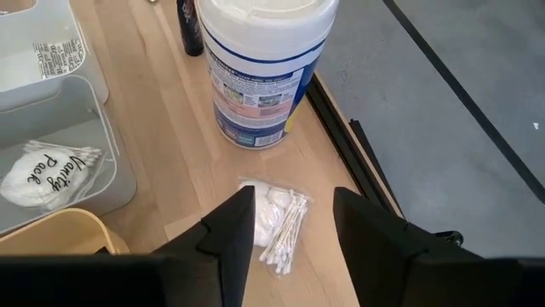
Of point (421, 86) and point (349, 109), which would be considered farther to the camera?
point (421, 86)

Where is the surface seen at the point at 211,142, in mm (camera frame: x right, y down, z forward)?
(-78, -13, 365)

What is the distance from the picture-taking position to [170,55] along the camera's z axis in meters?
0.41

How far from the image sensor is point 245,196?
0.306 ft

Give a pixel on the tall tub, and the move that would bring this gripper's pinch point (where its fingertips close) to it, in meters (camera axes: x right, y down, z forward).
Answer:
(259, 63), offset (-0.019, -0.084, 0.095)

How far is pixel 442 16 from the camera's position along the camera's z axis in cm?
174.5

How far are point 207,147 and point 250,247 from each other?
0.28 m

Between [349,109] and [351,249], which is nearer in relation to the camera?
[351,249]

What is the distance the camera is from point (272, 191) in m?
0.33

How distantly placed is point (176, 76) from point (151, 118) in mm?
75

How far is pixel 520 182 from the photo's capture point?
1.38 metres

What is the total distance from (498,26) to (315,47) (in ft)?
7.34

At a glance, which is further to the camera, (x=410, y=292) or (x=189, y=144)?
(x=189, y=144)

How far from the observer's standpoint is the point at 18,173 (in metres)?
0.29

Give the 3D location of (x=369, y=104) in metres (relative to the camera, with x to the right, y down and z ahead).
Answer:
(0.515, -0.253, 1.446)

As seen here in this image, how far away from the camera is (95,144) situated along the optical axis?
342 mm

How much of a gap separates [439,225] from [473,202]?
0.22 metres

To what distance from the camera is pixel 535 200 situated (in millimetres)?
1346
